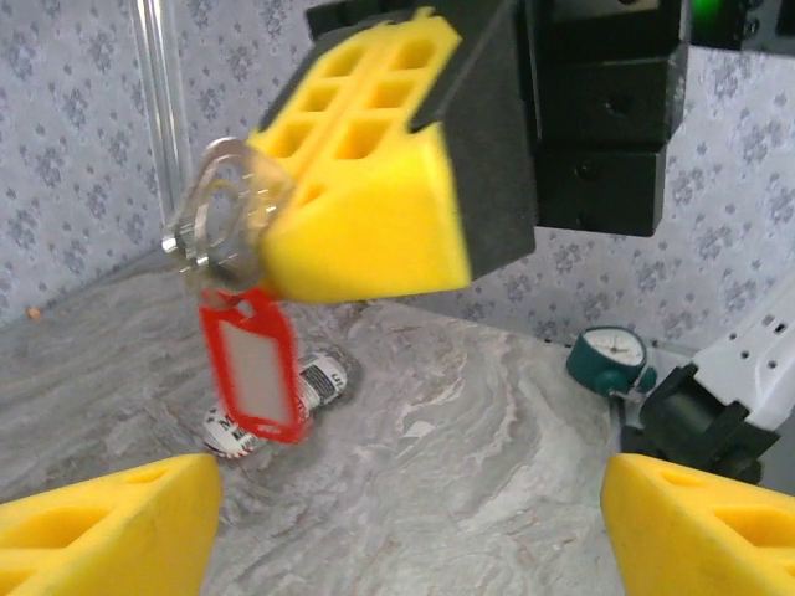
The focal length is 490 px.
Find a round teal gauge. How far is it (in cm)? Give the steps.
Location: (609, 356)
Edges: (567, 361), (646, 361)
Apparent size = 646 - 567 = 79 px
Physical size ~ 9.2 cm
Depth = focal length * physical size / apparent size = 490 * 9.2 / 79 = 57.1 cm
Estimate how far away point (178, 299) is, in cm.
68.2
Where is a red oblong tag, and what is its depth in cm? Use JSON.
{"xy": [246, 334], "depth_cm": 9.4}
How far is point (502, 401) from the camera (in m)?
0.569
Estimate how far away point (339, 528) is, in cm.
41.2
